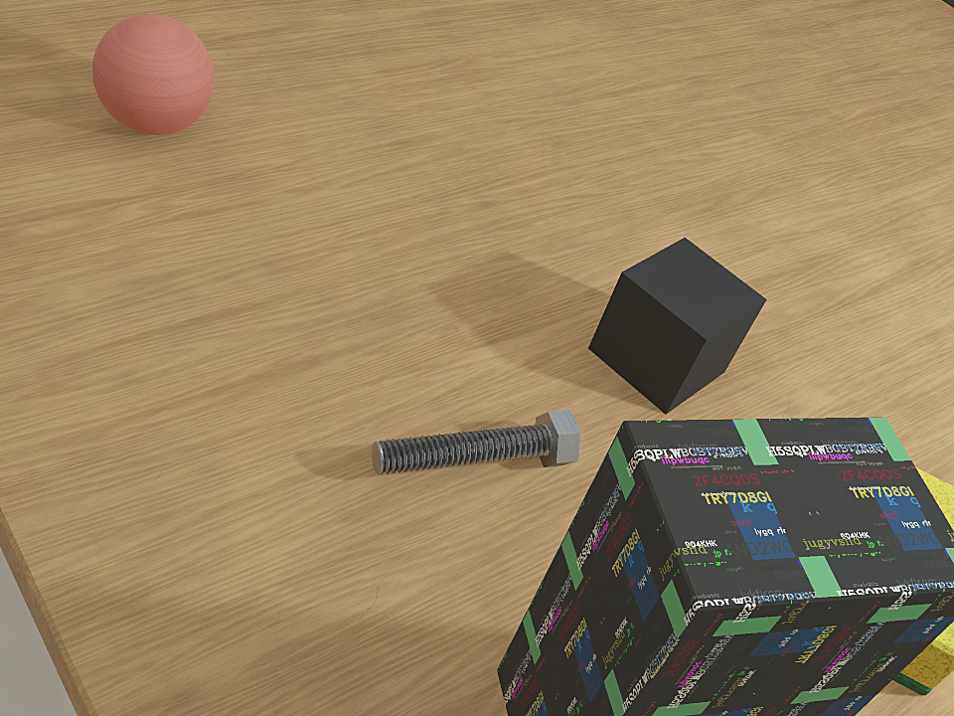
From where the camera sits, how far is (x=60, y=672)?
42.0 cm

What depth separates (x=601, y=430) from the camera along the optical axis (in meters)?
0.548

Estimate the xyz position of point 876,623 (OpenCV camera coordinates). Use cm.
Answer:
(11.8, 7.8, 31.8)

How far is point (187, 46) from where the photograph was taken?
23.31 inches

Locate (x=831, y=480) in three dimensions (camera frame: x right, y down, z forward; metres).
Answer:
(0.109, 0.038, 0.331)

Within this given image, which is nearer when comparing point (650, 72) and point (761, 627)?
point (761, 627)

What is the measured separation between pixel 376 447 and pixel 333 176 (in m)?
0.220

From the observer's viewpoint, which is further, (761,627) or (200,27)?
(200,27)

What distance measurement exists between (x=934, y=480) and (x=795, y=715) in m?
0.213

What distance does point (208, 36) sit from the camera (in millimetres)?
715

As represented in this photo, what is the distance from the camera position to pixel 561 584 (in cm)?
37.4

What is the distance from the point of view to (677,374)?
0.550m

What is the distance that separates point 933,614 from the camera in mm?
322

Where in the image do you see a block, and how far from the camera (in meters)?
[675,323], 0.538 meters

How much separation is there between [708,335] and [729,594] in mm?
255

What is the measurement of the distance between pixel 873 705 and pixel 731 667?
190 mm

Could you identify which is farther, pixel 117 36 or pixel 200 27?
pixel 200 27

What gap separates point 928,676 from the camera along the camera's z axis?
18.54 inches
